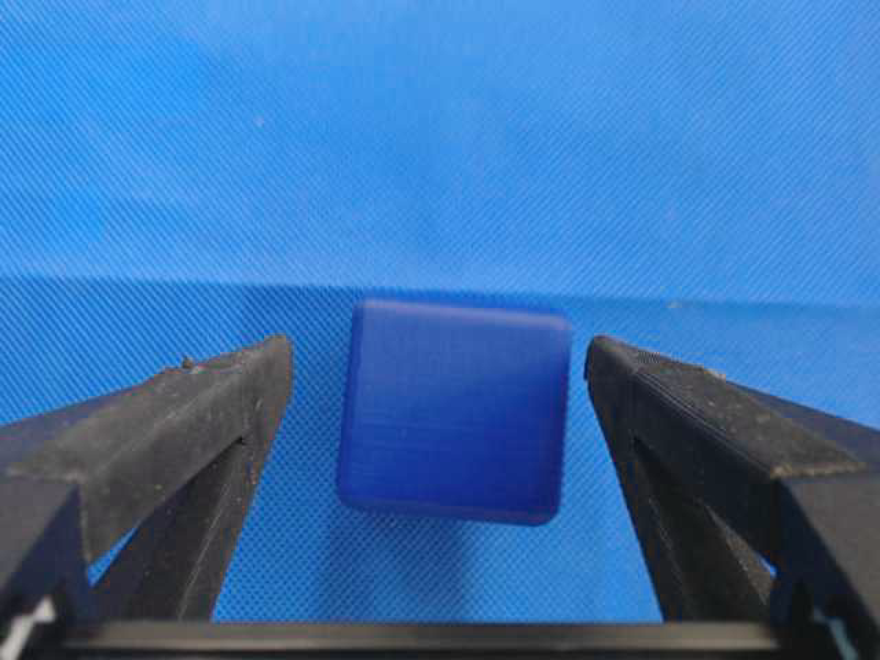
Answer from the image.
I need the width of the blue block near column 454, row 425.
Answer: Edge to edge, the blue block near column 454, row 425 spans 4.1 centimeters.
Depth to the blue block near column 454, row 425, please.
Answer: The blue block near column 454, row 425 lies at roughly 16.3 centimeters from the camera.
